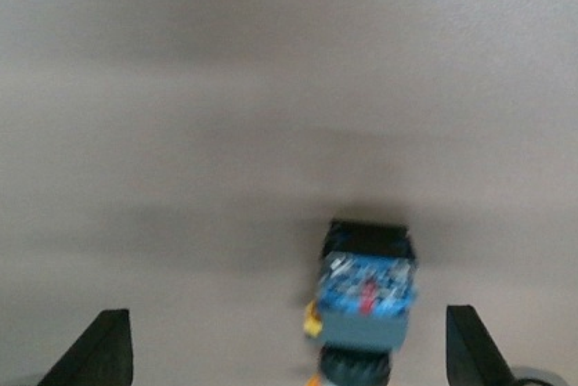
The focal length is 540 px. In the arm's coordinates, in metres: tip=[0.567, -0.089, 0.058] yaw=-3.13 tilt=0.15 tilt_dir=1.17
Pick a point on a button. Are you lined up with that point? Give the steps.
Button: at (360, 321)
Spot straight below the gripper: (304, 234)
Offset right in the image ≈ 0.023 m
Offset up in the image ≈ -0.017 m
Image right, in the arm's axes = (cos(yaw), sin(yaw)) = (cos(-3.13), sin(-3.13)) = (-1.000, -0.012)
Image up, in the arm's axes = (-sin(yaw), cos(yaw)) = (0.012, -1.000)
Move = offset right × image right + offset up × image up = 0.023 × (-1.000, -0.012) + (-0.017) × (0.012, -1.000) = (-0.023, 0.017) m
Goal = tip + move = (0.567, -0.089) + (-0.023, 0.017) = (0.544, -0.072) m
Distance to move = √((-0.023)² + 0.017²) = 0.029 m
Lined up (within 0.02 m)? 0.029 ≥ 0.02, so no
